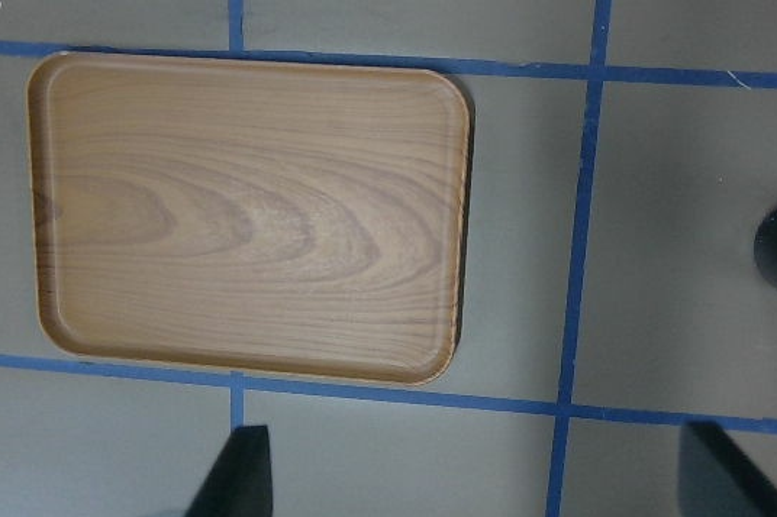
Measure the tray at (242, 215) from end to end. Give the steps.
True size ≈ 31.7 cm
Edges: (35, 206), (463, 229)
Apparent size = √((463 − 35)² + (229 − 206)²) = 429 px
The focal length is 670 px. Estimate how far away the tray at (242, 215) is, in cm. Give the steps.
Depth = focal length × true size / apparent size = 670 × 31.7 / 429 = 49.5 cm
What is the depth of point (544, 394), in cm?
49.2
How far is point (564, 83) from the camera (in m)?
0.451
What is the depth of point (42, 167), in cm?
49.2
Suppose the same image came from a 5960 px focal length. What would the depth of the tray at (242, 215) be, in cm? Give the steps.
Depth = focal length × true size / apparent size = 5960 × 31.7 / 429 = 440.4 cm
